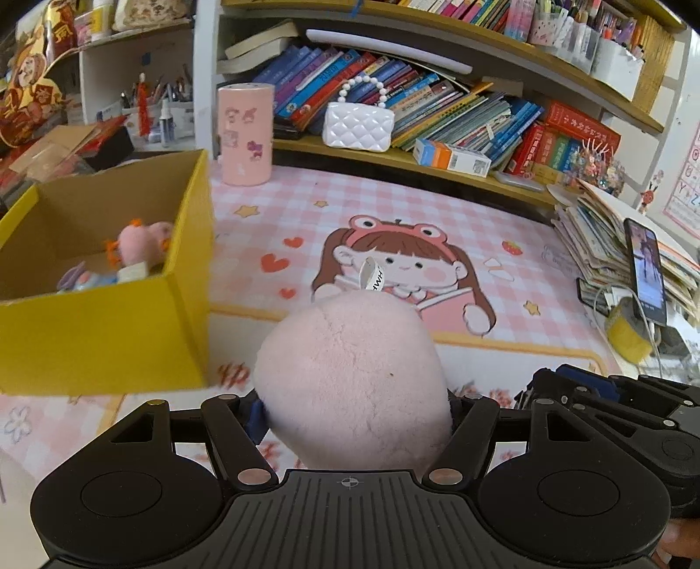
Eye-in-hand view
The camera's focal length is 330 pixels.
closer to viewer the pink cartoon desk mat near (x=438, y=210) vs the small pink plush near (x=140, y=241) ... small pink plush
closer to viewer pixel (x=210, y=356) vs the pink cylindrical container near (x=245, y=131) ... pixel (x=210, y=356)
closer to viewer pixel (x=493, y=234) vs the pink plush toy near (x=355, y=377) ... pink plush toy near (x=355, y=377)
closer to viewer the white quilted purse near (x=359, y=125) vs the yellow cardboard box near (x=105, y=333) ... yellow cardboard box
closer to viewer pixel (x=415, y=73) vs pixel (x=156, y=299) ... pixel (x=156, y=299)
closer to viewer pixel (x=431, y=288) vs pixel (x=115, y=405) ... pixel (x=115, y=405)
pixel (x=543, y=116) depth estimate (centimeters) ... 53.4
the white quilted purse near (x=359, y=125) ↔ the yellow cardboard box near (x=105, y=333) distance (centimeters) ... 52.1
